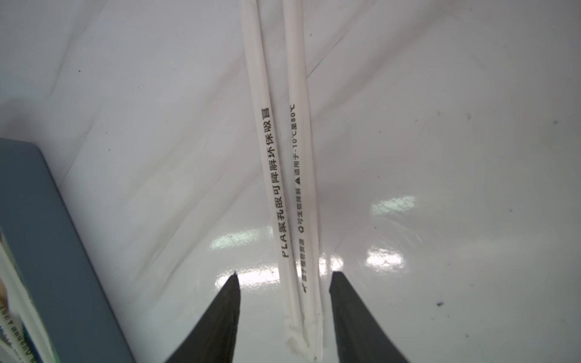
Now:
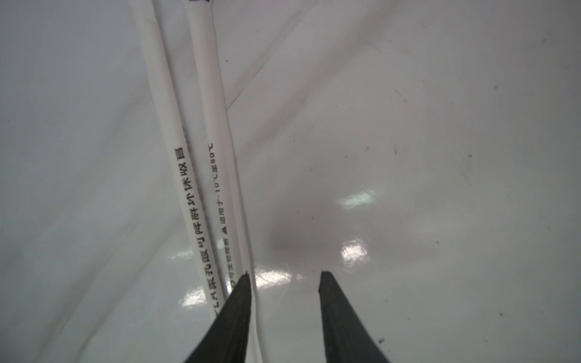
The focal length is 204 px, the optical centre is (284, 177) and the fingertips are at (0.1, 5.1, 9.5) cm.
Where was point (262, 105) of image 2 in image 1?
[339, 73]
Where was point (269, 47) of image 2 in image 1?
[350, 20]
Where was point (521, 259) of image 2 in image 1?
out of view
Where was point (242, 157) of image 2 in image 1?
[317, 119]
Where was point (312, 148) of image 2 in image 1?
[382, 112]
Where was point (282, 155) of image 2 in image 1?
[354, 117]
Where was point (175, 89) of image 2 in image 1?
[265, 60]
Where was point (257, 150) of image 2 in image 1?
[331, 112]
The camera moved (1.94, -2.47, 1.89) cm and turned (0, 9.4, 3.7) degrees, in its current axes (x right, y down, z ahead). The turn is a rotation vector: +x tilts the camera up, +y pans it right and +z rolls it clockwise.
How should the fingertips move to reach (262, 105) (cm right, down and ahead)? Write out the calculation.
In image 1: (339, 73)
Lens distortion: small
With the camera's turn undone = (339, 73) rotated by (0, -9.4, -3.7) degrees = (298, 74)
Disparity in x = 298 − 262 = 36 px
Pixels from centre = 298 − 284 = 14 px
Depth = (focal length × move right − pixels from centre × move ahead) ÷ disparity = (204 × 1.94 − 14 × 1.89) ÷ 36 = (395.76 − 26.46) ÷ 36 = 369.3 ÷ 36 = 10.3 cm
Right of the camera ≈ -1.1 cm
Down from the camera ≈ -3.4 cm
From the fingertips = (right, down, depth) − fingertips = (-1.1, -3.4, 10.3) − (0.1, 5.1, 9.5) = (-1.2, -8.5, 0.8) cm
Between the fingers? no
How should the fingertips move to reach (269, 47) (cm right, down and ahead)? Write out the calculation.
In image 1: (350, 20)
Lens distortion: small
With the camera's turn undone = (350, 20) rotated by (0, -9.4, -3.7) degrees = (305, 23)
Disparity in x = 305 − 269 = 36 px
Pixels from centre = 305 − 284 = 21 px
Depth = (focal length × move right − pixels from centre × move ahead) ÷ disparity = (204 × 1.94 − 21 × 1.89) ÷ 36 = (395.76 − 39.69) ÷ 36 = 356.07 ÷ 36 = 9.9 cm
Right of the camera ≈ -0.7 cm
Down from the camera ≈ -5.9 cm
From the fingertips = (right, down, depth) − fingertips = (-0.7, -5.9, 9.9) − (0.1, 5.1, 9.5) = (-0.8, -11.0, 0.4) cm
Between the fingers? no
